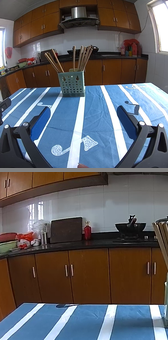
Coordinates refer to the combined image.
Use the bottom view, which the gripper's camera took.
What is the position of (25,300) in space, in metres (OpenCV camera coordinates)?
(-0.697, 0.462, 1.889)

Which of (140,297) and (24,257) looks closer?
(140,297)

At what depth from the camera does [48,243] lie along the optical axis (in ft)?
7.460

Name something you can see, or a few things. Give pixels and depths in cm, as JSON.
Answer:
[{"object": "stove", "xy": [130, 236], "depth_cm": 174.7}]

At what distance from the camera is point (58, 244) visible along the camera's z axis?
1991 millimetres

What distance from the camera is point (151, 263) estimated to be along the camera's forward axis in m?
1.459

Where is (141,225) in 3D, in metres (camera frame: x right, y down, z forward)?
(0.549, -0.315, 1.639)

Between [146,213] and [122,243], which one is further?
[146,213]

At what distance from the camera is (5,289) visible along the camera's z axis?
1.806 m

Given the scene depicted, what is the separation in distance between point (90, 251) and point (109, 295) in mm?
457

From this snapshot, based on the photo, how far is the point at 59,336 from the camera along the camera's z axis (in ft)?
1.290

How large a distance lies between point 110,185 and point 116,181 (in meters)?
0.087

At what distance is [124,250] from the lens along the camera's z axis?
1.511 meters

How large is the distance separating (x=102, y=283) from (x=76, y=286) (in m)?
0.262

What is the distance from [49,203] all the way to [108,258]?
1273mm

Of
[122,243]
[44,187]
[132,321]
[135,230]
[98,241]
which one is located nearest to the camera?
[132,321]

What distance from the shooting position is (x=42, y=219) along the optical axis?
232.5 cm

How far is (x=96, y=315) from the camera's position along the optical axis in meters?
0.486
